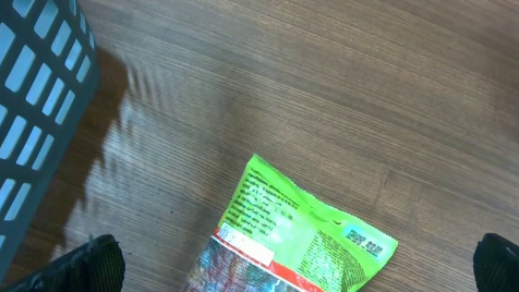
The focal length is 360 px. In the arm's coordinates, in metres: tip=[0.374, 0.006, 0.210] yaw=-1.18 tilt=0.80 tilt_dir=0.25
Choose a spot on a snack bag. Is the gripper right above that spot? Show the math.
Snack bag: pixel (293, 254)
Going straight down, the gripper lands at: (262, 252)
Gap right in the picture ≈ 0.024 m
Gap up in the picture ≈ -0.001 m
Picture right, in the arm's axes = (cos(yaw), sin(yaw)) = (cos(-1.18), sin(-1.18)) = (0.381, -0.925)
Picture up, in the arm's axes = (-sin(yaw), cos(yaw)) = (0.925, 0.381)
Move = gap right · picture right + gap up · picture up = 0.024 · (0.381, -0.925) + (-0.001) · (0.925, 0.381) = (0.008, -0.023) m
Goal = tip + move = (0.374, 0.006) + (0.008, -0.023) = (0.382, -0.017) m
Length of the move = √(0.008² + (-0.023)²) = 0.024 m
Lined up (within 0.02 m)? 0.024 ≥ 0.02, so no
